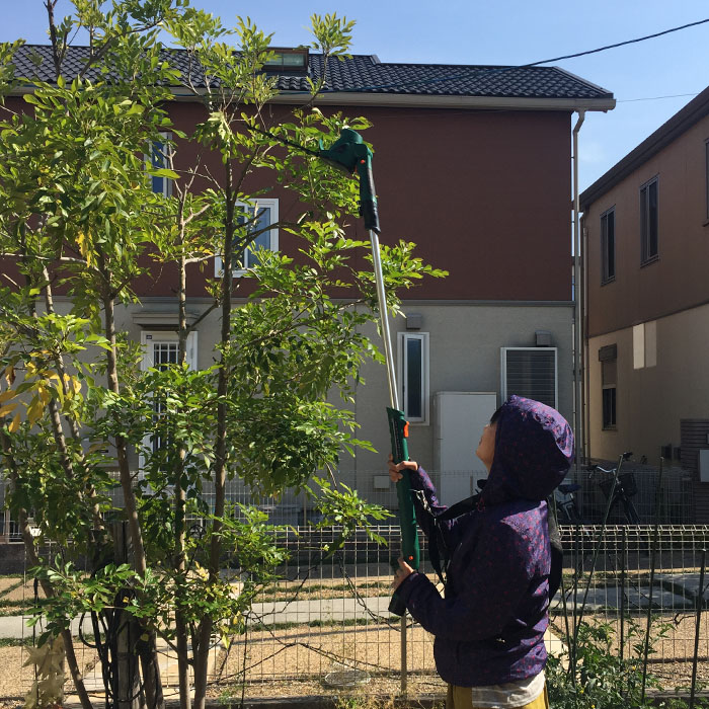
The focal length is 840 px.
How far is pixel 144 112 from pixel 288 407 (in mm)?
1284

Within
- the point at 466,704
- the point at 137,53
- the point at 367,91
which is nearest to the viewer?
the point at 466,704

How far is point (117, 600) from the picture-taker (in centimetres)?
335

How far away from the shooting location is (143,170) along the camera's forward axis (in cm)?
283

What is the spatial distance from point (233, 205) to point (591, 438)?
676 inches

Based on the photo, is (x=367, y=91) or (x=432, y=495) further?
(x=367, y=91)

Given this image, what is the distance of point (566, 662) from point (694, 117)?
1147 cm

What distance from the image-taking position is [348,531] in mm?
3527

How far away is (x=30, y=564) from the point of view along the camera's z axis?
3512mm

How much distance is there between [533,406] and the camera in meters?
2.50

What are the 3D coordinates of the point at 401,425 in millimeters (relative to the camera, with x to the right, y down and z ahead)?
(163, 246, 2906)

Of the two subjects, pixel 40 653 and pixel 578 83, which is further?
pixel 578 83

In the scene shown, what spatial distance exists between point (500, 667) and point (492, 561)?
35cm

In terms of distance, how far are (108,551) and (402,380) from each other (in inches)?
381

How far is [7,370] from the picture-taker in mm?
2775

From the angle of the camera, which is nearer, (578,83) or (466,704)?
(466,704)

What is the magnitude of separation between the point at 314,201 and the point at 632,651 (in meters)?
4.33

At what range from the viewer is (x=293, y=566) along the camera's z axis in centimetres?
804

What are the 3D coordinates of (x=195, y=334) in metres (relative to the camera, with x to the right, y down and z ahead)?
(-2.35, -0.29, 12.47)

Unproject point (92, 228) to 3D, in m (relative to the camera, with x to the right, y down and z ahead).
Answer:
(-0.82, -0.40, 2.65)

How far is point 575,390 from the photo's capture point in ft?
42.2

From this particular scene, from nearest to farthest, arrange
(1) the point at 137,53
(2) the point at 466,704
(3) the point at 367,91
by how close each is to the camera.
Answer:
(2) the point at 466,704 → (1) the point at 137,53 → (3) the point at 367,91

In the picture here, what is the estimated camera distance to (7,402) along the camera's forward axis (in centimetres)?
312
